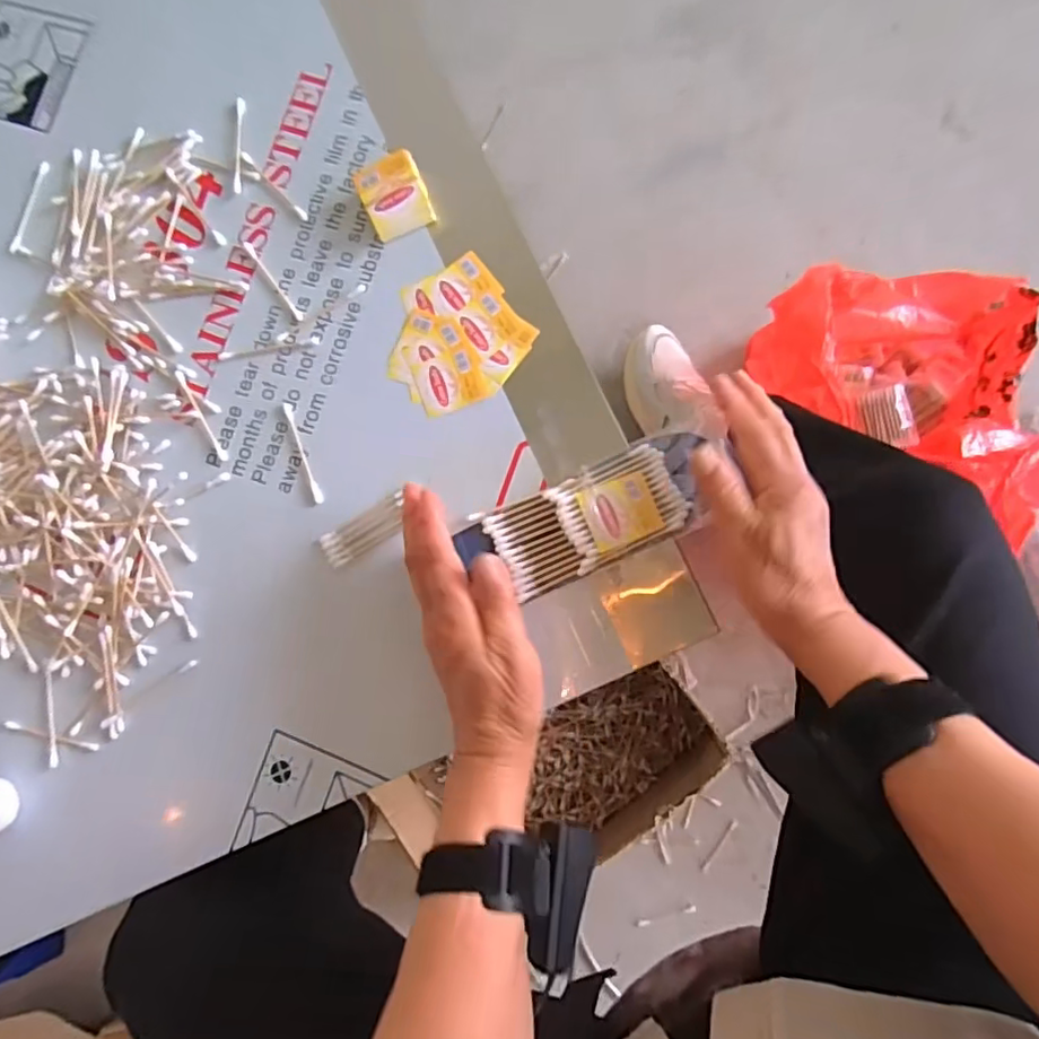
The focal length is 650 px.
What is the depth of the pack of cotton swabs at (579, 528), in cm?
41.2
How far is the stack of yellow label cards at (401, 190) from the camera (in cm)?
44.3
